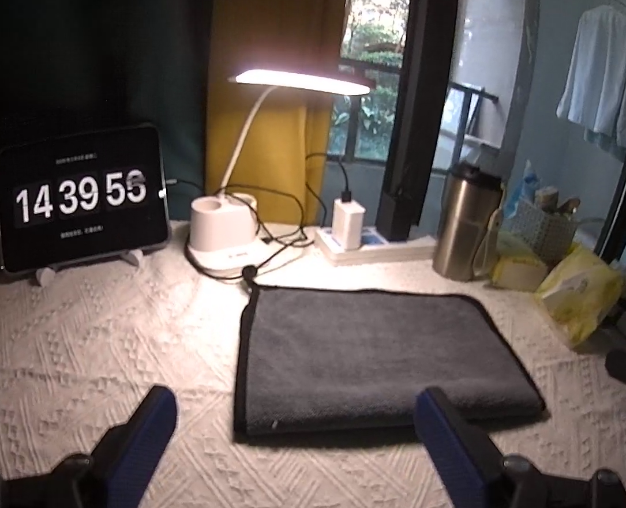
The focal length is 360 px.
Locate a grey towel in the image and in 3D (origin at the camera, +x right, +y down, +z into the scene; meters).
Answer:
(377, 356), at (0.064, 0.099, 0.334)

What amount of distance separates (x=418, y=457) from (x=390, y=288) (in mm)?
253

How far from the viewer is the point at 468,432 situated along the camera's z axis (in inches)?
3.16

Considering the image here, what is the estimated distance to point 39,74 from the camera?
35.4cm

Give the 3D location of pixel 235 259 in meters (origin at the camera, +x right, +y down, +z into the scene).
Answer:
(-0.102, 0.007, 0.457)

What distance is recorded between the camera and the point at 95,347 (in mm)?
293

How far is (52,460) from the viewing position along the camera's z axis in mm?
180

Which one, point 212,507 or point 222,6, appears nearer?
point 212,507

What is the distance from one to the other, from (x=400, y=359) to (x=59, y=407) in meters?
0.323

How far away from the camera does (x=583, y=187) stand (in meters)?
1.928

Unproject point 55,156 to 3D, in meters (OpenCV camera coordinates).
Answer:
(-0.349, -0.148, 0.381)

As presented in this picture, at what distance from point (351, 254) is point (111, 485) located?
1.485ft

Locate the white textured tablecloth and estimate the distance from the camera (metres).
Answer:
(94, 342), 0.298 metres

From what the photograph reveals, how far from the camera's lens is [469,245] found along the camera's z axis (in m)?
0.471

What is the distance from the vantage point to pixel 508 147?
6.846 ft

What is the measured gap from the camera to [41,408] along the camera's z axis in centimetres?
21.6

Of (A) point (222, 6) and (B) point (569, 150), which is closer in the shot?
(A) point (222, 6)

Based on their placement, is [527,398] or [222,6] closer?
[527,398]

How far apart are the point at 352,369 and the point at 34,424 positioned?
0.293m

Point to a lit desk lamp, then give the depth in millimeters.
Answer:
[221,238], 461 millimeters

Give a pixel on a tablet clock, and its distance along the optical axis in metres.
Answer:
(82, 198), 0.403 metres
